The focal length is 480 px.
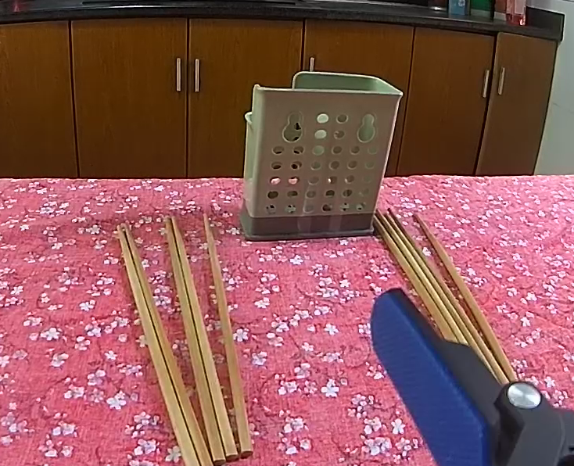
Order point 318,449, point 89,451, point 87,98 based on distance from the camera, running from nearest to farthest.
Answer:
point 89,451, point 318,449, point 87,98

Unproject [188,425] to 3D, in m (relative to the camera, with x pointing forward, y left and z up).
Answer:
(0.239, 0.048, -0.104)

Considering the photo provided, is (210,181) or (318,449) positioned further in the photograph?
(210,181)

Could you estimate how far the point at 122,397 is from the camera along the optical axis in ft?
0.81

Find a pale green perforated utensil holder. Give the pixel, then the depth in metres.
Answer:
(321, 156), 0.391 metres

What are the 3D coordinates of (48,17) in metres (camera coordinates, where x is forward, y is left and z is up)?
(1.165, 0.677, 0.623)

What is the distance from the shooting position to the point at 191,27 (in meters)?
1.29

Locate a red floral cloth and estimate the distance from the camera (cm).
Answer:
(37, 436), 21.0 cm

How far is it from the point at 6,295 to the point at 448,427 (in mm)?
315

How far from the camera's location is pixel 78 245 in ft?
1.22

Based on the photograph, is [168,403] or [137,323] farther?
[137,323]

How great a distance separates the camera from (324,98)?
36.2cm

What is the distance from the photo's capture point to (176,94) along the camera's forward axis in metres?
1.38

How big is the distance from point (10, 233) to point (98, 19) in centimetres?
109.3

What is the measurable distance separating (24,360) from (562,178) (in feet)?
2.32

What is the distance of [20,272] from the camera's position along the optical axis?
0.33 m

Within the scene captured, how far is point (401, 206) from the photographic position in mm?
504

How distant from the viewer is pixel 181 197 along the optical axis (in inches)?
18.29

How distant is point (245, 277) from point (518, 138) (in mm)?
1768
